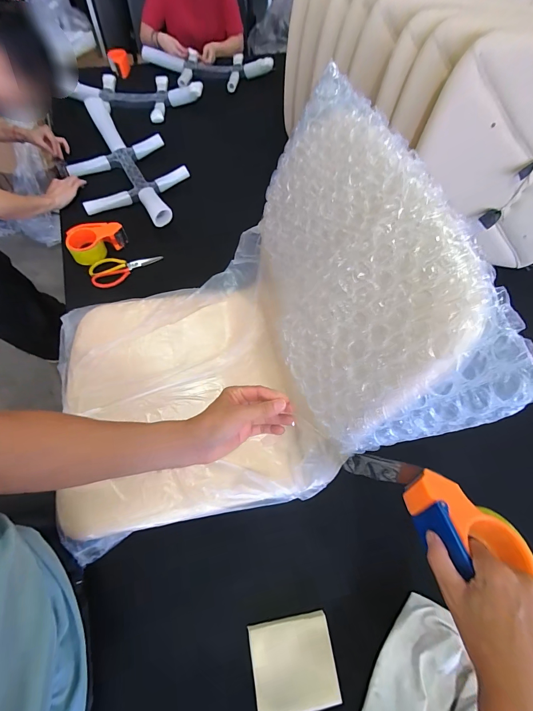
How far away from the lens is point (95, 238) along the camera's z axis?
855 millimetres

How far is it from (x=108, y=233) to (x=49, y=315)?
73.9cm

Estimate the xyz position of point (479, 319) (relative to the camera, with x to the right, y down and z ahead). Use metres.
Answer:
(0.172, -0.029, 0.259)

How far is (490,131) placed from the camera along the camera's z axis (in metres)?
0.665

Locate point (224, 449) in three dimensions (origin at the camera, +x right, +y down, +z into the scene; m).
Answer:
(-0.056, 0.124, 0.427)

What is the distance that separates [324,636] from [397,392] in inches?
16.88

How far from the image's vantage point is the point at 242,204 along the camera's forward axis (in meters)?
1.026

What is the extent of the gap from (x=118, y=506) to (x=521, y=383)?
1.820 feet

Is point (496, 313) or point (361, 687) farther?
point (361, 687)

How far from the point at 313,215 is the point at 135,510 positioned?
1.725ft

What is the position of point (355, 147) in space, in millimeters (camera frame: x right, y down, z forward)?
(111, -259, 401)

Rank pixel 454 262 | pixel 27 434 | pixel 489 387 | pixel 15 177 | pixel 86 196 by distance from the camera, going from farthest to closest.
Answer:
pixel 15 177 > pixel 86 196 > pixel 27 434 > pixel 454 262 > pixel 489 387

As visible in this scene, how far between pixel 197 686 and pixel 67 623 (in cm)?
22.8

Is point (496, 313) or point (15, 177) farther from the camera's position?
point (15, 177)

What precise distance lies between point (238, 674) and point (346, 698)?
0.159 meters

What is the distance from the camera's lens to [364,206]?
38.3 centimetres

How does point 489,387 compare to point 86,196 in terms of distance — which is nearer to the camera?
point 489,387

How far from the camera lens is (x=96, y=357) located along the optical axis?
2.182ft

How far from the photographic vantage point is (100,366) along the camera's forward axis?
658 millimetres

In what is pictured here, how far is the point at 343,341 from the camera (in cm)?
37.1

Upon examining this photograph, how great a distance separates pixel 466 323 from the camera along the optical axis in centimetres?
26.4

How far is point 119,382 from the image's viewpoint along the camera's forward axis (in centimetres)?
63.9

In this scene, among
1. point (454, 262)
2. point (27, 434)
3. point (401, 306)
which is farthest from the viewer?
point (27, 434)
